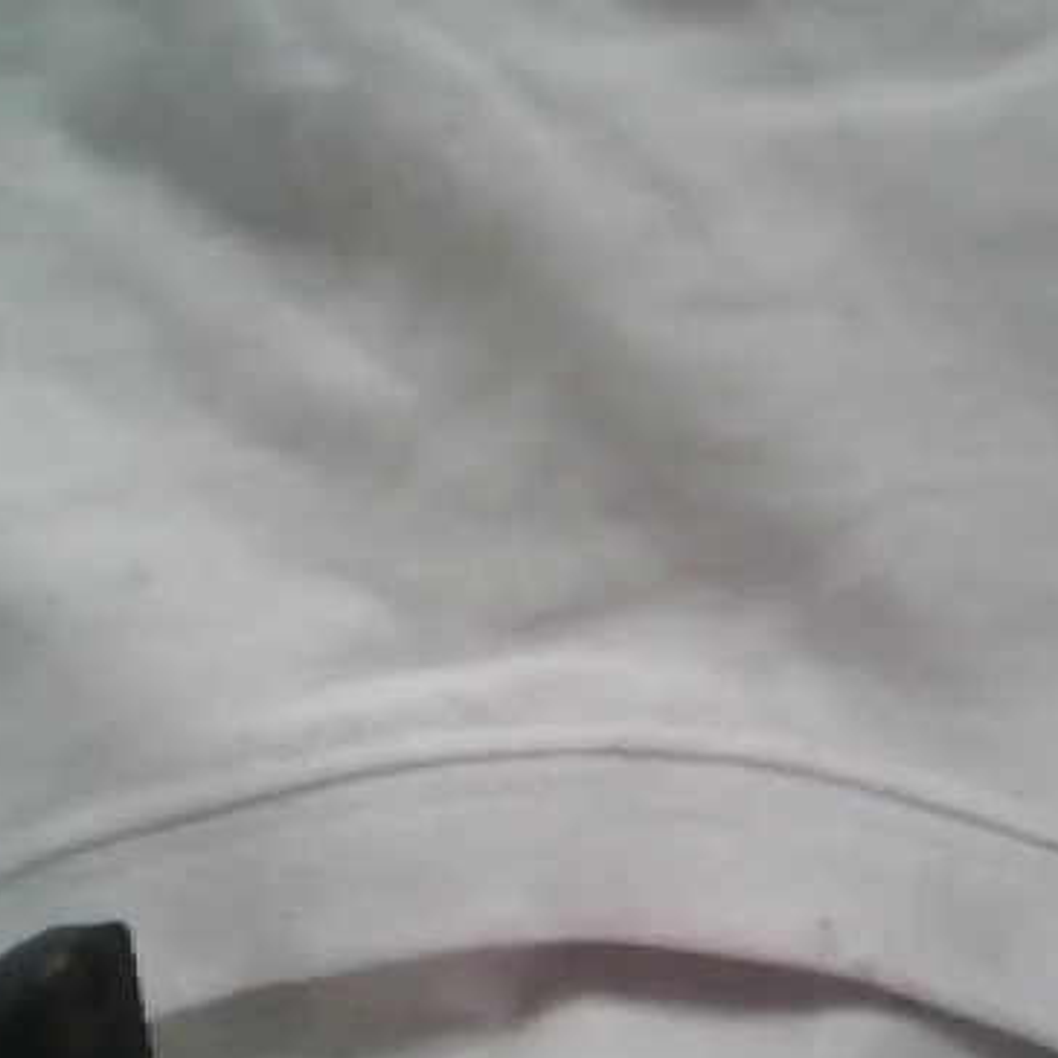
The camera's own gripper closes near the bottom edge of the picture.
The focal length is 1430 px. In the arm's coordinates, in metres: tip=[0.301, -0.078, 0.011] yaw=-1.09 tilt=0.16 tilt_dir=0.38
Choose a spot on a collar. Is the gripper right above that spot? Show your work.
Collar: pixel (643, 844)
Where the gripper would land: (707, 940)
Gap right in the picture ~ -0.006 m
Gap up in the picture ~ 0.009 m
Picture right, in the arm's axes = (cos(yaw), sin(yaw)) = (cos(-1.09), sin(-1.09)) = (0.462, -0.887)
Picture up, in the arm's axes = (-sin(yaw), cos(yaw)) = (0.887, 0.462)
Move = gap right * picture right + gap up * picture up = -0.006 * (0.462, -0.887) + 0.009 * (0.887, 0.462) = (0.005, 0.009) m
Target = tip + move = (0.301, -0.078) + (0.005, 0.009) = (0.306, -0.069) m
Length of the move = sqrt(0.005**2 + 0.009**2) = 0.010 m
Lined up (within 0.02 m)? 0.010 < 0.02, so yes
